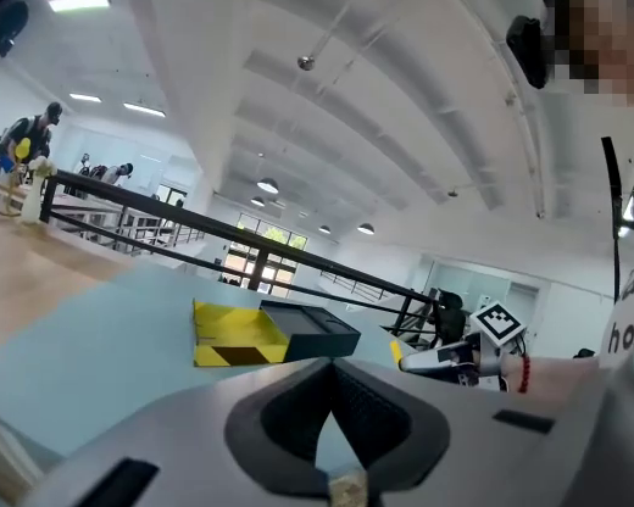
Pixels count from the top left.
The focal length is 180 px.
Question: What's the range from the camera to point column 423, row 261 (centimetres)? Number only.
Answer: 569.2

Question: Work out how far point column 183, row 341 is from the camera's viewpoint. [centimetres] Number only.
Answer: 31.6

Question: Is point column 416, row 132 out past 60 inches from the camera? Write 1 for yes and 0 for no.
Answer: 1

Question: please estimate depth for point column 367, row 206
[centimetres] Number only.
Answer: 632.5

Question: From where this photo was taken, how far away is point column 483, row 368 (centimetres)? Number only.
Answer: 14.8

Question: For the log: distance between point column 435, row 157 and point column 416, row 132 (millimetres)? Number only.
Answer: 717

